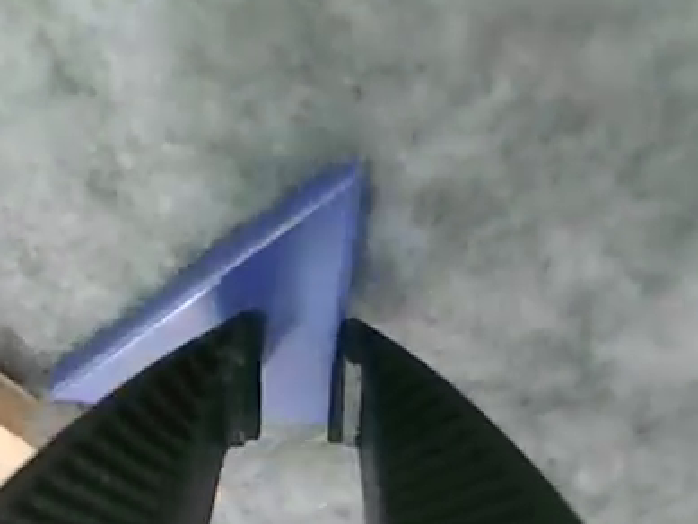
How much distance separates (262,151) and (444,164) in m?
0.025

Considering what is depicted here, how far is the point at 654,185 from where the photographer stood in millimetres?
115

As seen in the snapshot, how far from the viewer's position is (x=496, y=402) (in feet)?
0.477

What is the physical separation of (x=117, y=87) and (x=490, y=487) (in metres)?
0.068

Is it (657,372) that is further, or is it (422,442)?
(657,372)

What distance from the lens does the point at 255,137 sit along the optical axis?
0.363ft

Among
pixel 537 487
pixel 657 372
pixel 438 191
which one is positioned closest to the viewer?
pixel 537 487

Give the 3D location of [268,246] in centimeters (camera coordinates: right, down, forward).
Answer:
(-1.2, -0.2, 11.8)

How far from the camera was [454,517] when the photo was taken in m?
0.091

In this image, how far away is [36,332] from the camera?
0.447 feet

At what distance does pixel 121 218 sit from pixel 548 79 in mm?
64

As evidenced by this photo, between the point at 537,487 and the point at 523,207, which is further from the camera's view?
the point at 523,207

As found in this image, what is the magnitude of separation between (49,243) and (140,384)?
3.1cm

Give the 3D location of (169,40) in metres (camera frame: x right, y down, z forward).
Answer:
(-0.023, -0.028, 0.101)

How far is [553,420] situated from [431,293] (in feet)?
0.123

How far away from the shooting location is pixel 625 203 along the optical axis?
0.384 ft

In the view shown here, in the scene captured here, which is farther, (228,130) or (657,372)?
(657,372)

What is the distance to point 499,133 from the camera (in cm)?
11.0

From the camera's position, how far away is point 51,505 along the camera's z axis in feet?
0.288

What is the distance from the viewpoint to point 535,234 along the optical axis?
12.1cm

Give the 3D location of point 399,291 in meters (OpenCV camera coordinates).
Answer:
(0.008, 0.005, 0.129)

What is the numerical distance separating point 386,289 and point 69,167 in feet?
0.168

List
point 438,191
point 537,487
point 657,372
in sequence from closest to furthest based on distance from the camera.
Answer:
point 537,487 → point 438,191 → point 657,372
